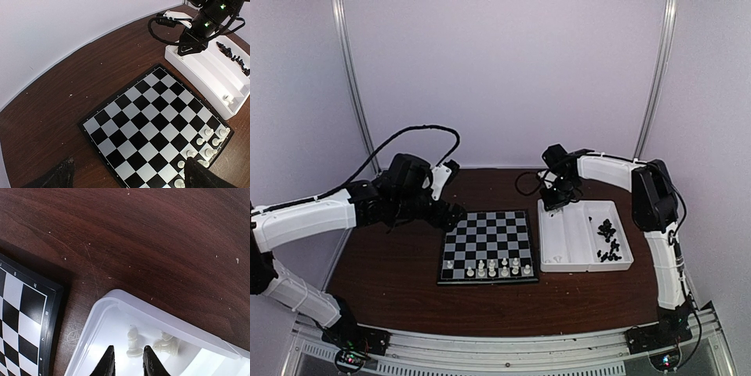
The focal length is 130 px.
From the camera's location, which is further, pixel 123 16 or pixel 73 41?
pixel 123 16

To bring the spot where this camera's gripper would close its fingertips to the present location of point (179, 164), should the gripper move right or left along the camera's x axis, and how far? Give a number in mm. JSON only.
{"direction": "right", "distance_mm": 104}

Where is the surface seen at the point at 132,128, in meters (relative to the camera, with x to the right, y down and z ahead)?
(0.008, 0.067, 0.286)

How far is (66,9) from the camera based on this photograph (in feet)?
1.132

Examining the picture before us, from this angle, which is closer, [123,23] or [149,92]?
[149,92]

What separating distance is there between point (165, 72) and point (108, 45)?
239 mm

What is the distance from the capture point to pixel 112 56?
16.44 inches

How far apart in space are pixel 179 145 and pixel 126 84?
0.681 ft

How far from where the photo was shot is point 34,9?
0.902 ft

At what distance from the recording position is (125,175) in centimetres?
24.0

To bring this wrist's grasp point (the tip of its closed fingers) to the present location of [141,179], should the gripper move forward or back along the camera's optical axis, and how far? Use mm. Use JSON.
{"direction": "forward", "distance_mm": 139}

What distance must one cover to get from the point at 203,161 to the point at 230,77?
0.288 meters

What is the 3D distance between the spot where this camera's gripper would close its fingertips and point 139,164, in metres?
0.177

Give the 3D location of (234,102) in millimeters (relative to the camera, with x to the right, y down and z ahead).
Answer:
(301, 15, 291)

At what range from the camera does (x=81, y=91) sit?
36.7 cm

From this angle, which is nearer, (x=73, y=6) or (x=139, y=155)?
(x=139, y=155)

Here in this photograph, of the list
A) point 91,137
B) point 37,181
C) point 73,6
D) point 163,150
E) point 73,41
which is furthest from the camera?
point 73,41

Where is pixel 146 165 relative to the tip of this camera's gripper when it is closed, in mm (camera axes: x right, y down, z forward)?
(36, 87, 151)

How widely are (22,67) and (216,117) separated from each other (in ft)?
2.129

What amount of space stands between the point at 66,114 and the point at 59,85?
4.56 inches

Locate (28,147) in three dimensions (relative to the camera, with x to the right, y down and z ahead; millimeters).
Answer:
(-305, 151, 299)

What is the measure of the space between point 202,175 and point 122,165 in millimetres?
216

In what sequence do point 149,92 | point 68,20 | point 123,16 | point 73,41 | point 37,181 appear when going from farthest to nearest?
1. point 123,16
2. point 73,41
3. point 68,20
4. point 149,92
5. point 37,181

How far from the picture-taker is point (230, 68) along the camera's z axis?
33.6 centimetres

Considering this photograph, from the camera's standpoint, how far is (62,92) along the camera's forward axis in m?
0.374

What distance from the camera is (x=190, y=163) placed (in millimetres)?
82

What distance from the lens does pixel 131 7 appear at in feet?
1.582
